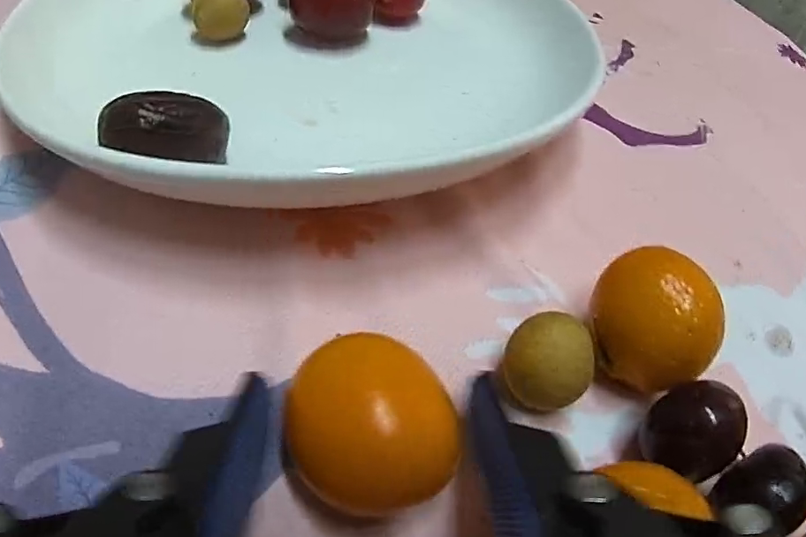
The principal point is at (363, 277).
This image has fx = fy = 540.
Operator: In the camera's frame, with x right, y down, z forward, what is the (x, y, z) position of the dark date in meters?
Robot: (-0.056, -0.033, 0.140)
